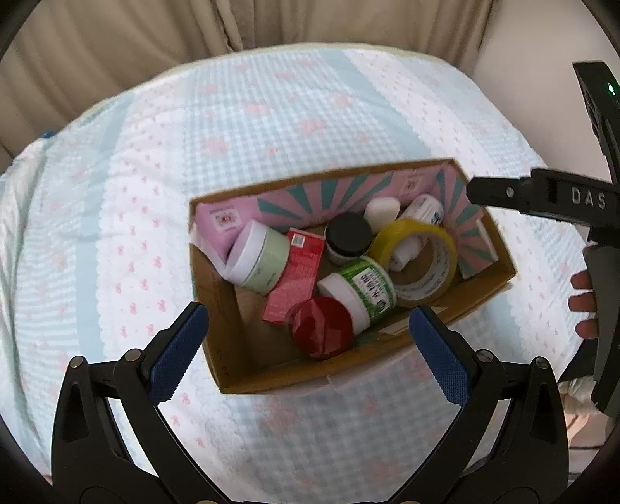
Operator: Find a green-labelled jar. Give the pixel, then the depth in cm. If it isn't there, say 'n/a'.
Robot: (364, 288), 21.1 cm
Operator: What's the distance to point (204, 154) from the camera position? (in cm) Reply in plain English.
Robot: I'd estimate 34.6 cm.
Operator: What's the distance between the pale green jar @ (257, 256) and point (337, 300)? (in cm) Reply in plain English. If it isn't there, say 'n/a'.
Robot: Somewhere around 8.0 cm.
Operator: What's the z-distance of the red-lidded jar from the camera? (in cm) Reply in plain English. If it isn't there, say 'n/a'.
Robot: Approximately 18.7 cm.
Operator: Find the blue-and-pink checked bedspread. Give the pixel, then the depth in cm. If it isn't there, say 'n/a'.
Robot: (233, 128), 37.2 cm
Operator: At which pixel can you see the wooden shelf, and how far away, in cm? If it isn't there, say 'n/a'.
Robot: n/a
